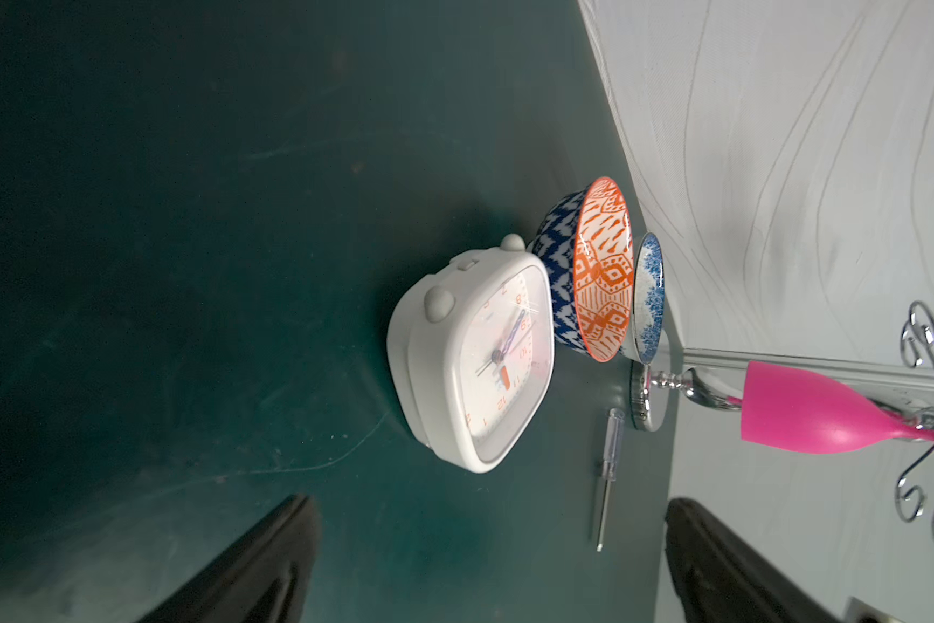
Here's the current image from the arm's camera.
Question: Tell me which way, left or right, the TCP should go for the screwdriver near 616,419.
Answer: right

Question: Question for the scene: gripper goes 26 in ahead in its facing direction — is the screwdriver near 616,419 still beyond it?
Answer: Nope

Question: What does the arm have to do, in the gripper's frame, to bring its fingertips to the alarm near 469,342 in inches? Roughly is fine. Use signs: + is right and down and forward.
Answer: [0, 0, 3]

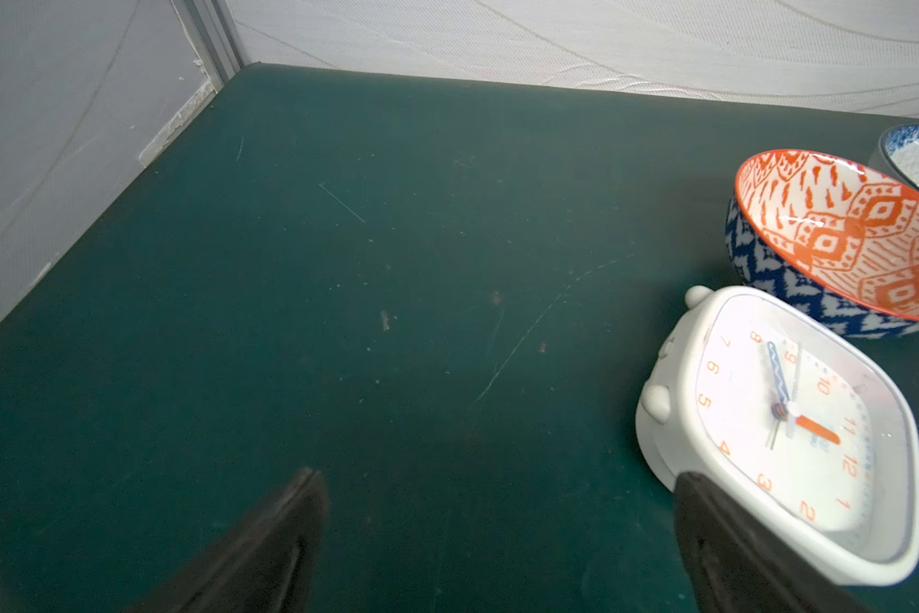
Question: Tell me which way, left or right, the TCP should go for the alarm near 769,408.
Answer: right

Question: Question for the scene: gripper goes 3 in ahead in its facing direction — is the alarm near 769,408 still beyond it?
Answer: Nope

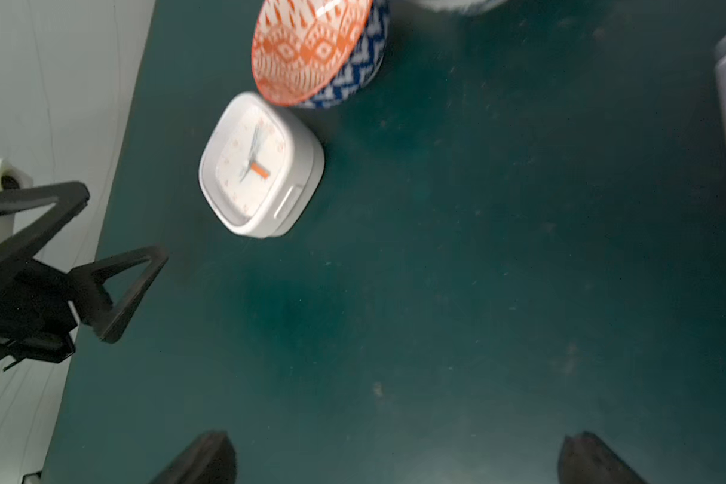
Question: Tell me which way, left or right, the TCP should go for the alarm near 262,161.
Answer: left

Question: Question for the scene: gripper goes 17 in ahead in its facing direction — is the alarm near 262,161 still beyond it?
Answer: Nope

